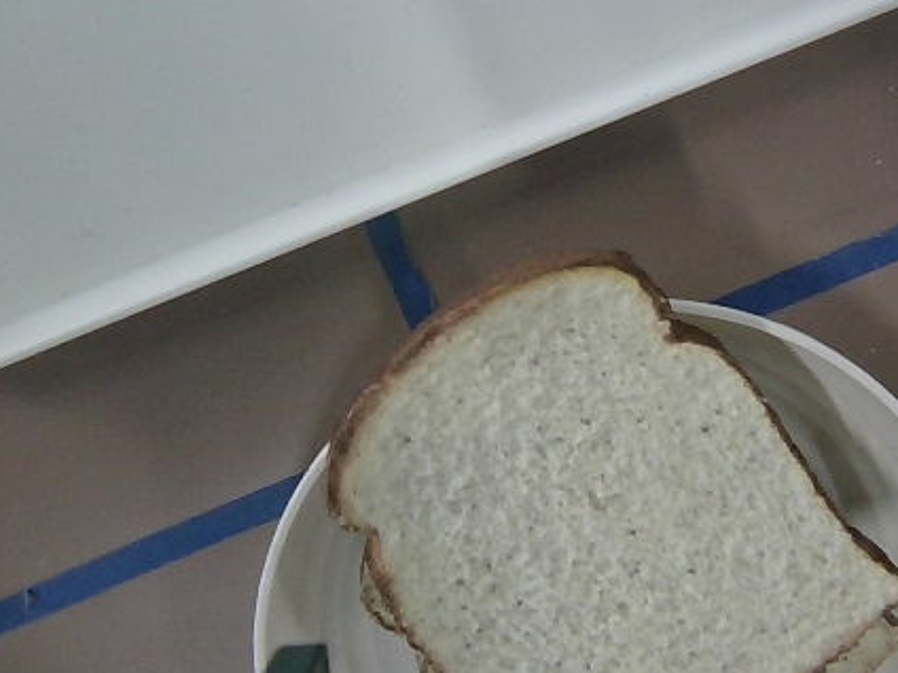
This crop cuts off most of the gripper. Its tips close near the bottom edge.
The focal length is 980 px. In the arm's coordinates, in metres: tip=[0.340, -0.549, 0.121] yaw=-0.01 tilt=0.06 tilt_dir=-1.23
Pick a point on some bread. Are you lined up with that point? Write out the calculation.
Bread: at (611, 557)
Spot straight below the gripper: (596, 510)
Gap right in the image ≈ 0.003 m
Gap up in the image ≈ -0.012 m
Image right, in the arm's axes = (cos(yaw), sin(yaw)) = (cos(-0.01), sin(-0.01)) = (1.000, -0.010)
Image up, in the arm's axes = (-sin(yaw), cos(yaw)) = (0.010, 1.000)
Move = gap right × image right + gap up × image up = 0.003 × (1.000, -0.010) + (-0.012) × (0.010, 1.000) = (0.003, -0.012) m
Goal = tip + move = (0.340, -0.549) + (0.003, -0.012) = (0.343, -0.561) m
Distance to move = √(0.003² + (-0.012)²) = 0.012 m
Lined up (within 0.02 m)? 0.012 < 0.02, so yes
